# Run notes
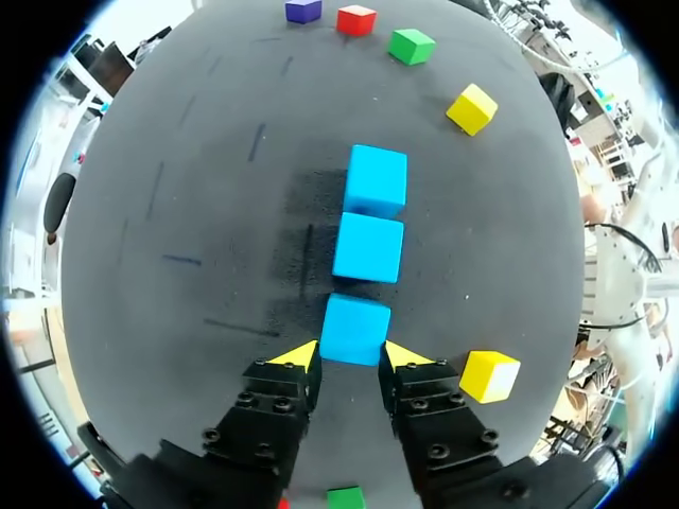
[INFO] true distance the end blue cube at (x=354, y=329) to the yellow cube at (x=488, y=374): 9.7 cm
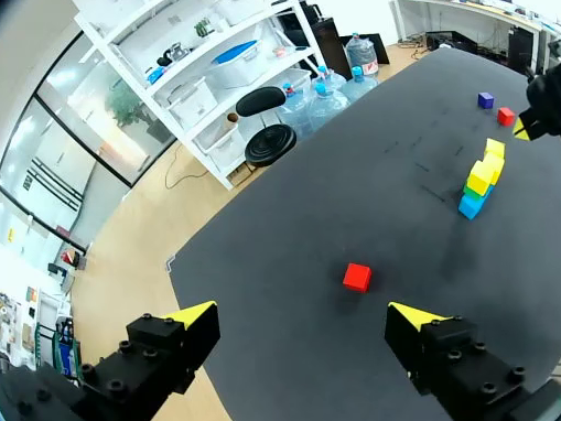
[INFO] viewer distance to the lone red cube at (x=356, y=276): 29.0 cm
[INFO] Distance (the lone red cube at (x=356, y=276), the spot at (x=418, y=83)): 55.4 cm
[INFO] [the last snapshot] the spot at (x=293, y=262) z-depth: 37.7 cm
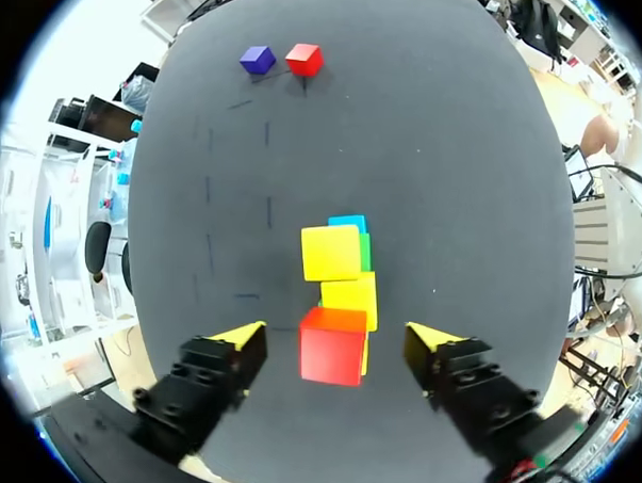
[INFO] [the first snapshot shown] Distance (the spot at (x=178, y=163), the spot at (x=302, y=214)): 11.3 cm
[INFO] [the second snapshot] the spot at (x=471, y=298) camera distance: 21.9 cm
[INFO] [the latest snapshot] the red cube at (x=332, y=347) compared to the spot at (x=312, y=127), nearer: the red cube at (x=332, y=347)
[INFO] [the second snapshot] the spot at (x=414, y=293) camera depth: 26.4 cm
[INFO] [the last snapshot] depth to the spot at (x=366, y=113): 20.3 cm
